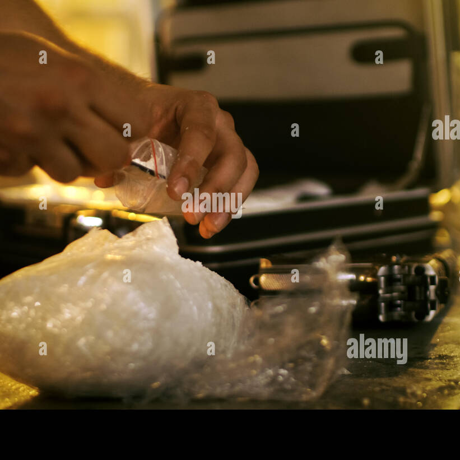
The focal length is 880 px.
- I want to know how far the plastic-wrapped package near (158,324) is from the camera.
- 60.9 cm
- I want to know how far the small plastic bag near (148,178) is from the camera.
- 70.2 cm
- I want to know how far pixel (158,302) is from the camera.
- 61.5 cm
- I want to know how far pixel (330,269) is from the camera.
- 66.8 cm
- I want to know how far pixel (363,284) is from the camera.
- 75.6 cm
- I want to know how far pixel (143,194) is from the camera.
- 72.9 cm
